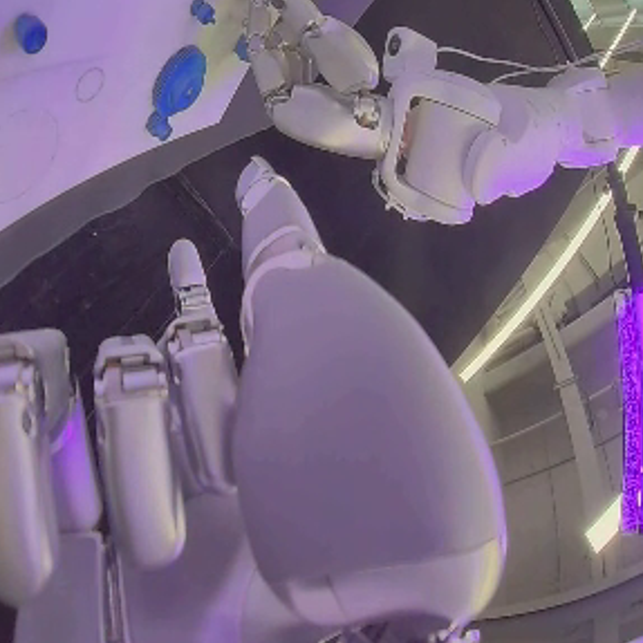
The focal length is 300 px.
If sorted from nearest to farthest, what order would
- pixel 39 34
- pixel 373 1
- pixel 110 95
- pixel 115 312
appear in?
1. pixel 39 34
2. pixel 110 95
3. pixel 373 1
4. pixel 115 312

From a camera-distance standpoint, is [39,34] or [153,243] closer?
[39,34]

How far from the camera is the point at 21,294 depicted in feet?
1.534

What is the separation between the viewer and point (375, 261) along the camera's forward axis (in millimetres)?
1111

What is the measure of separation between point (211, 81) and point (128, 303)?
58.8 centimetres

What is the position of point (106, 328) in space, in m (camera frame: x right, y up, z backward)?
(-0.525, -0.018, -0.619)

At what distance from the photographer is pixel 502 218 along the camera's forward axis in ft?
3.473

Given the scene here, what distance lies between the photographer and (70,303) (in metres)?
0.561

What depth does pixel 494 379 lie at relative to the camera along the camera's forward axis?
241.8 centimetres

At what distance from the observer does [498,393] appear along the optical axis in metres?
2.412

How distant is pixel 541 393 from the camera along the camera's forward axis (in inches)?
92.25

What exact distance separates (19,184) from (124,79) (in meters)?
0.101

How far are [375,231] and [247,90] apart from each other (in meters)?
0.727

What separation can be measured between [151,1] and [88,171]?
13.3 centimetres

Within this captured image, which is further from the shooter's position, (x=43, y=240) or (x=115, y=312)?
(x=115, y=312)

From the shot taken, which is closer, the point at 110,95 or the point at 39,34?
the point at 39,34

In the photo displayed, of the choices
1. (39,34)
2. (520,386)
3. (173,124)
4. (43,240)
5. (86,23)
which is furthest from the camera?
(520,386)

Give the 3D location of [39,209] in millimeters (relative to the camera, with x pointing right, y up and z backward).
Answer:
(-225, 72, -166)

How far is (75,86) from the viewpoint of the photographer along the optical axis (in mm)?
126

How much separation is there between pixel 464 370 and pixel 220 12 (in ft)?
7.802

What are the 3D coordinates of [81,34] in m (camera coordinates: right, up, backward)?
(-0.122, 0.124, -0.097)

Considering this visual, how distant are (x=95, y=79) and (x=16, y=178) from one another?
0.077m

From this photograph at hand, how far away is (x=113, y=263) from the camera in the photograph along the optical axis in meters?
0.681
